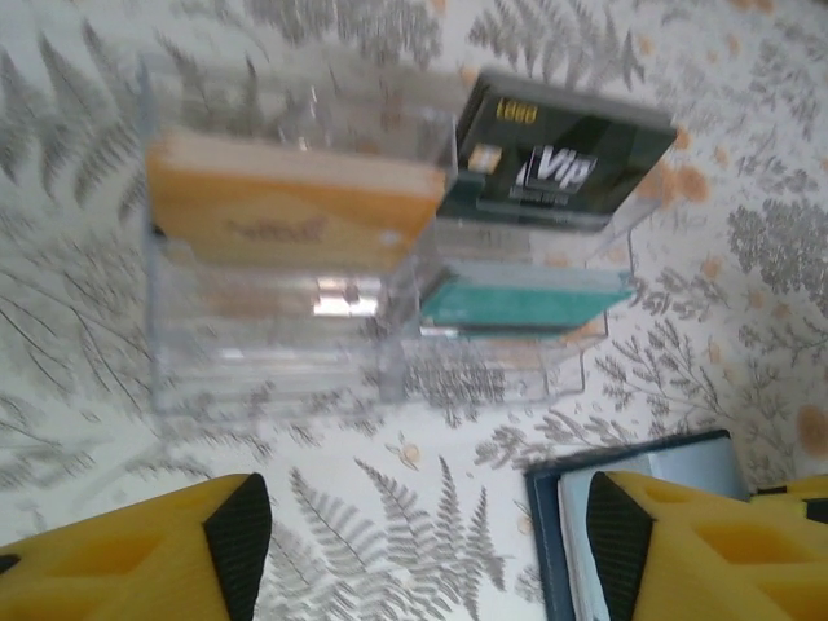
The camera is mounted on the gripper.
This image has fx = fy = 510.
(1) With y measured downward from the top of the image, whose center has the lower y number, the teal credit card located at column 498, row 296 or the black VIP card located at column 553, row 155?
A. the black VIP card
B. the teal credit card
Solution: A
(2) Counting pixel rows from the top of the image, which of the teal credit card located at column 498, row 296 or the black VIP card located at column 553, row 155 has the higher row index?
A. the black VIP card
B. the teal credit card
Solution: B
